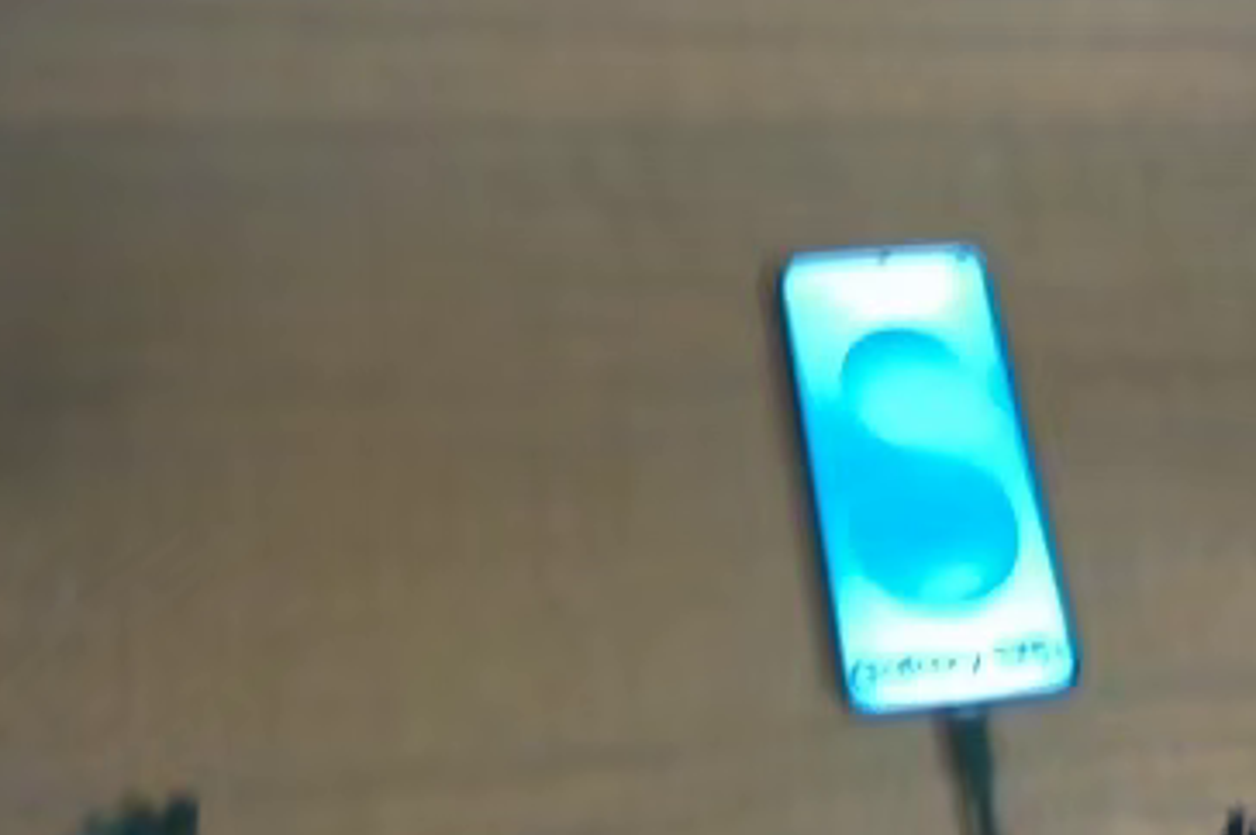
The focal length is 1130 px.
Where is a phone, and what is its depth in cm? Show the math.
Position in the image: (940, 577)
Edges: (877, 249), (968, 705)
Span in pixels = √((968 − 877)² + (705 − 249)²) = 465 px
Physical span ≈ 15.9 cm
Distance from the camera = focal length × physical span / span in pixels = 1130 × 15.9 / 465 = 38.6 cm
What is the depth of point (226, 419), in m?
0.357
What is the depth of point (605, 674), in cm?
34.2
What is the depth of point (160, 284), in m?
0.371
